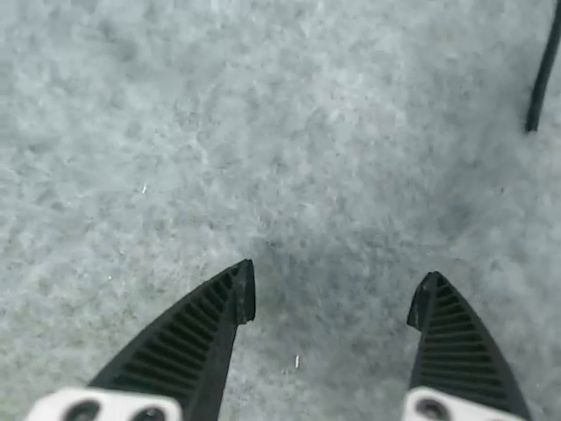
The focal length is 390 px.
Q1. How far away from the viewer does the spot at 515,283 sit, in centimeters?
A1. It's 14cm away.

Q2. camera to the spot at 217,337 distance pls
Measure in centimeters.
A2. Looks like 10cm.

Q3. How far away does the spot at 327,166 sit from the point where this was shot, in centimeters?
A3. It's about 13cm away.

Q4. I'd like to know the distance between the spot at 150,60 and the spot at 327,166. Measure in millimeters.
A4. 66mm or so.

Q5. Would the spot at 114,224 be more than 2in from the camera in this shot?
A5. yes

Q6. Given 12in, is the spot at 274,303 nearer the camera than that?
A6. yes

